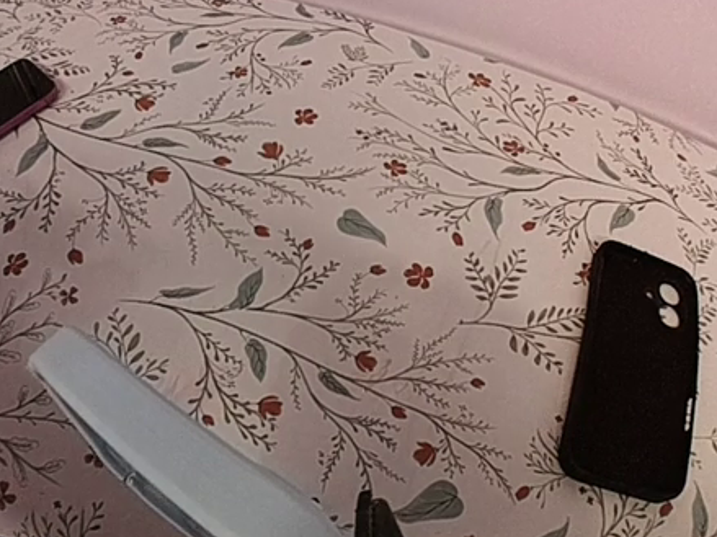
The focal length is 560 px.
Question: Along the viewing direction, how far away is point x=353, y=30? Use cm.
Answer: about 43.5 centimeters

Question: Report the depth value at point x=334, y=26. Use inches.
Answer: about 17.1 inches

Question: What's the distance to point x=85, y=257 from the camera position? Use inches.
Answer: about 11.5 inches

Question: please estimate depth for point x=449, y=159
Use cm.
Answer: about 36.2 centimeters

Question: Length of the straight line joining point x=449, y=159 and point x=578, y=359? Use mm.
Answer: about 156 millimeters

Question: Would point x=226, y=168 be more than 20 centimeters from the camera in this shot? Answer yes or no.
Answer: yes

